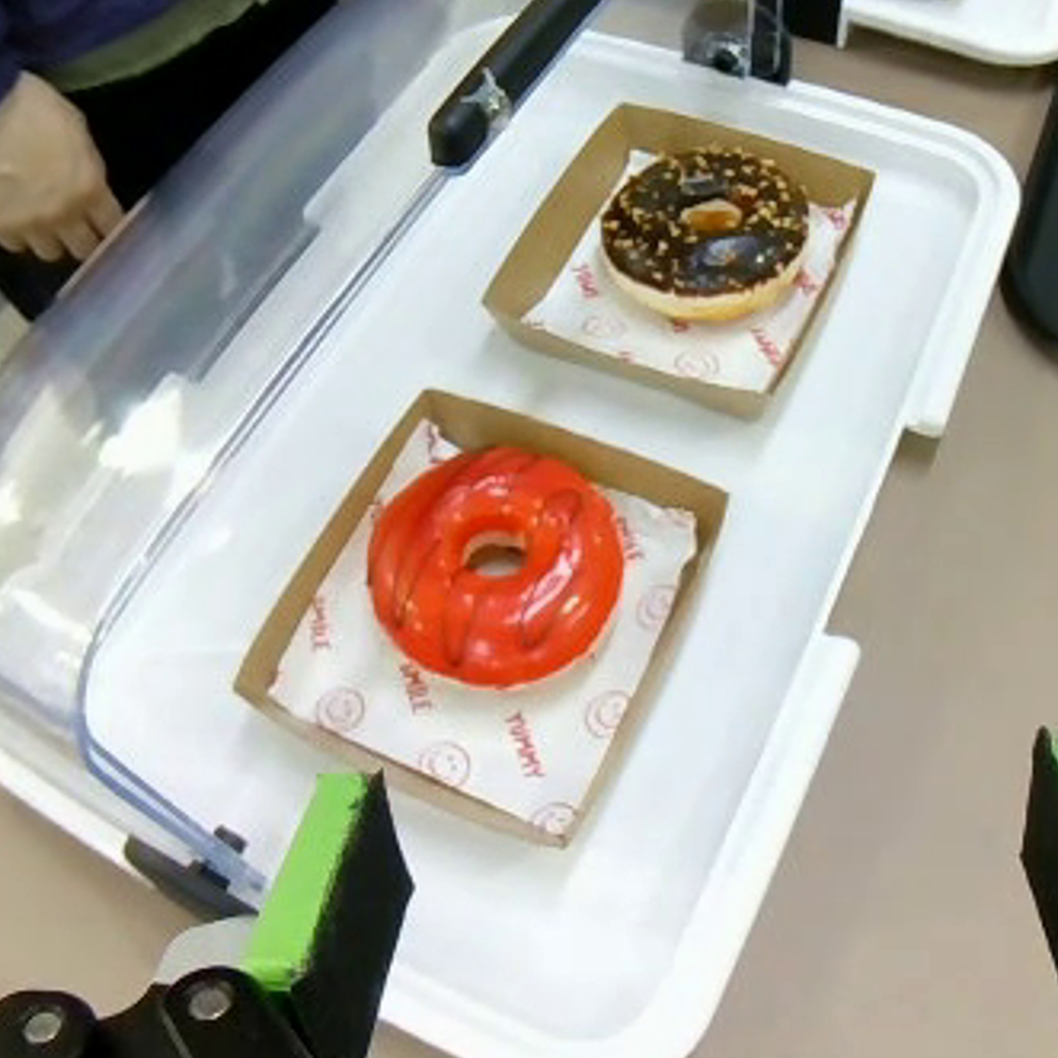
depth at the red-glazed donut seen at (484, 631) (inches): 15.4
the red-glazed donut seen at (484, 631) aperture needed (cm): 9.1
